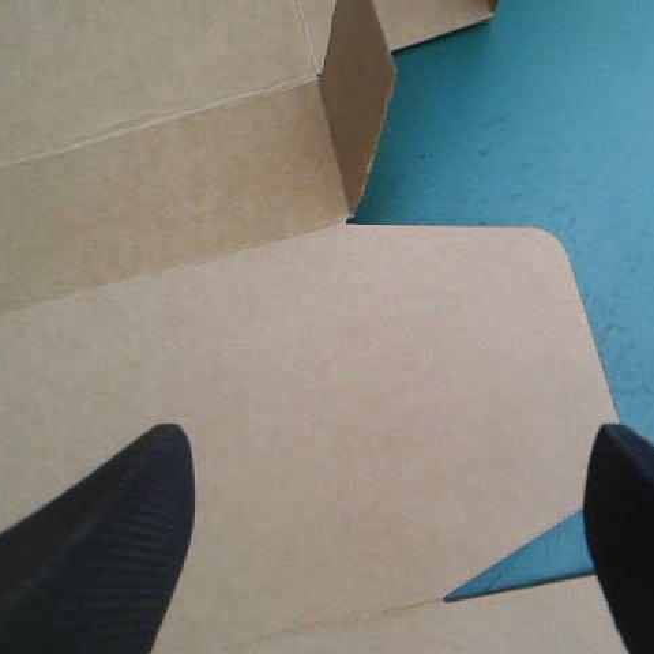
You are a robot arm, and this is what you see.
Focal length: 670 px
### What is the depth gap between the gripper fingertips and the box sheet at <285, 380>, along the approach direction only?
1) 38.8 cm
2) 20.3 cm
2

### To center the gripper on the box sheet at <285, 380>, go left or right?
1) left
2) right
1

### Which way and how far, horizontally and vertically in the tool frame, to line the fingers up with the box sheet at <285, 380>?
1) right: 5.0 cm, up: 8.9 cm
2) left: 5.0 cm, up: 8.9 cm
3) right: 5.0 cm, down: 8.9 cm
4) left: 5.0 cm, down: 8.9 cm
4

